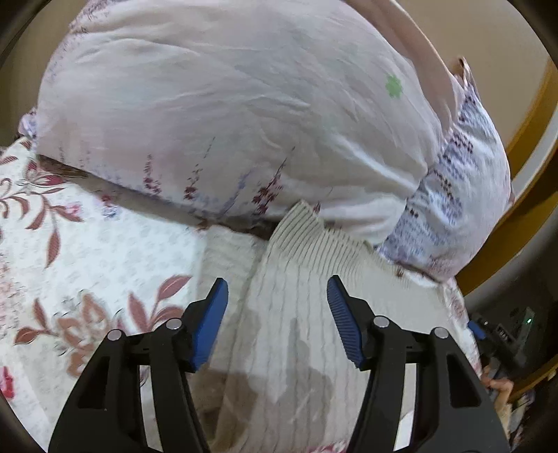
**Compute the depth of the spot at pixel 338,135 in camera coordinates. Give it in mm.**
154

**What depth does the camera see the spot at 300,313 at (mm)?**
194

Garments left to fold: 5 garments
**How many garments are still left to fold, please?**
There are 5 garments left to fold.

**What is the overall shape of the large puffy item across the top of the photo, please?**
Long and rounded

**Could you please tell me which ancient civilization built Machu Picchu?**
The Inca

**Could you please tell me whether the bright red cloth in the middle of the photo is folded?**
The plain cloth in the middle is actually beige or light grey, not bright red.

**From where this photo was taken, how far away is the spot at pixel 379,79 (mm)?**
131

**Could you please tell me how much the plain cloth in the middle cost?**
Sorry, the photo can't show that.

